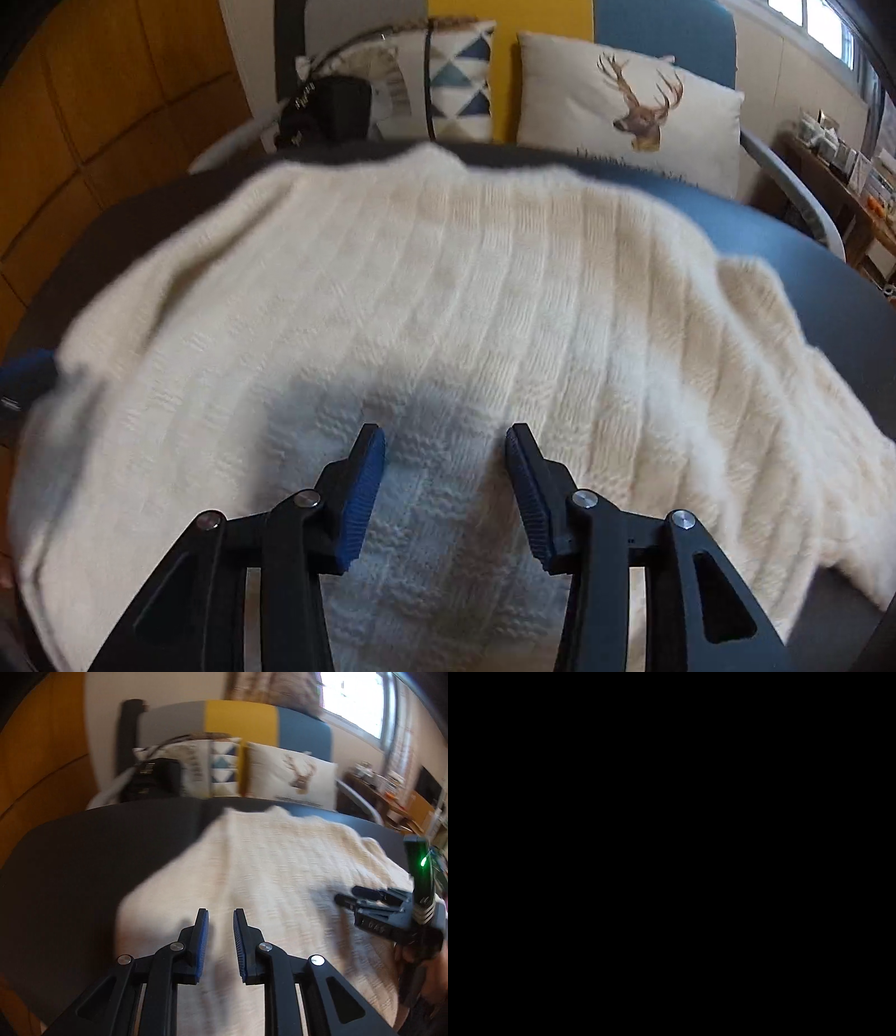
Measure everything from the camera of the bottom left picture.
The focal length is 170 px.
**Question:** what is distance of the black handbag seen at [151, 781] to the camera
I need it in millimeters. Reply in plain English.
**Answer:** I'd say 638 millimetres.

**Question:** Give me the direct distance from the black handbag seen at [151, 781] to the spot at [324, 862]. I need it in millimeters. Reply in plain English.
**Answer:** Close to 712 millimetres.

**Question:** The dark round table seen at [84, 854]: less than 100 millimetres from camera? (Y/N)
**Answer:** N

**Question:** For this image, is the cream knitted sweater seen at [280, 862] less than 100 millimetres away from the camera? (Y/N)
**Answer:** N

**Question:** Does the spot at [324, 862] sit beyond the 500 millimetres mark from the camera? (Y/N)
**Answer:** N

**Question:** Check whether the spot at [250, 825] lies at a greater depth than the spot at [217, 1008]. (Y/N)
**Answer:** Y

